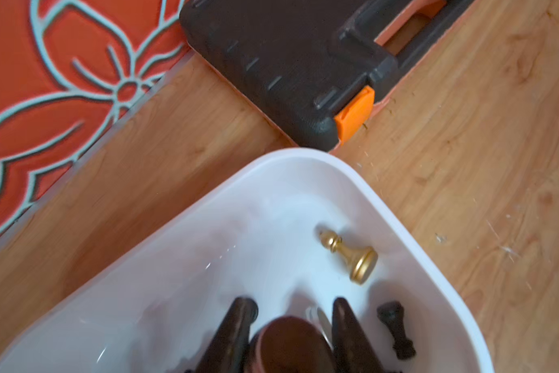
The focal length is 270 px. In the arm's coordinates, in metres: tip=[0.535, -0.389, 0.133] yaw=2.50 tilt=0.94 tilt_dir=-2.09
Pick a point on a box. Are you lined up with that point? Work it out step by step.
Box: pixel (275, 191)
Going straight down, the gripper lands at: (290, 311)
Gap right in the image ≈ -0.022 m
Gap up in the image ≈ 0.067 m
Image right, in the arm's axes = (cos(yaw), sin(yaw)) = (cos(2.50), sin(2.50)) = (-0.801, 0.598)
Image up, in the arm's axes = (-sin(yaw), cos(yaw)) = (-0.598, -0.801)
Move = gap right · image right + gap up · image up = -0.022 · (-0.801, 0.598) + 0.067 · (-0.598, -0.801) = (-0.022, -0.067) m
Target = tip + move = (0.535, -0.389) + (-0.022, -0.067) = (0.513, -0.456) m
Distance to move = √((-0.022)² + (-0.067)²) = 0.071 m
Lined up (within 0.02 m)? 0.071 ≥ 0.02, so no
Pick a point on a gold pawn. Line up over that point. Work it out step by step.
Gold pawn: pixel (349, 257)
Going straight down, the gripper lands at: (290, 311)
Gap right in the image ≈ 0.025 m
Gap up in the image ≈ 0.026 m
Image right, in the arm's axes = (cos(yaw), sin(yaw)) = (cos(2.50), sin(2.50)) = (-0.801, 0.598)
Image up, in the arm's axes = (-sin(yaw), cos(yaw)) = (-0.598, -0.801)
Move = gap right · image right + gap up · image up = 0.025 · (-0.801, 0.598) + 0.026 · (-0.598, -0.801) = (-0.036, -0.006) m
Target = tip + move = (0.535, -0.389) + (-0.036, -0.006) = (0.499, -0.395) m
Distance to move = √((-0.036)² + (-0.006)²) = 0.036 m
Lined up before moving (within 0.02 m)? 0.036 ≥ 0.02, so no
